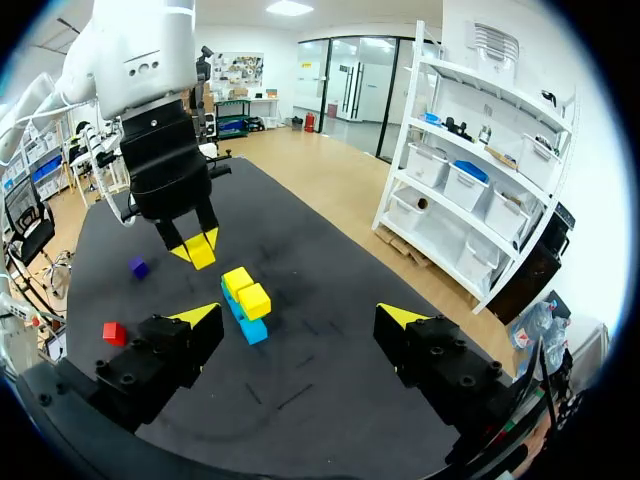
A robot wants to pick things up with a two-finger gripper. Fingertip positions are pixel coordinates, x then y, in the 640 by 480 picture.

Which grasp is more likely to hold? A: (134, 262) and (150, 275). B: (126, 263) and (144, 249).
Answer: A

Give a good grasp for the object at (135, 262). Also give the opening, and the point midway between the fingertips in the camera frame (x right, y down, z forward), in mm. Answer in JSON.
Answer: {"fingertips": [[131, 277], [150, 263]], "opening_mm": 55, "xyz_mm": [-334, 76, 325]}

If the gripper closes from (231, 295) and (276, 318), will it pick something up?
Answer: No

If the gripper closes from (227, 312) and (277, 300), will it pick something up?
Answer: Yes

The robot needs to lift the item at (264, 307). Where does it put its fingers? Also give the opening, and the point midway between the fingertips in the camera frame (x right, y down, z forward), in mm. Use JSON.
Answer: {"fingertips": [[226, 316], [267, 285]], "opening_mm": 75, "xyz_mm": [-79, 92, 268]}

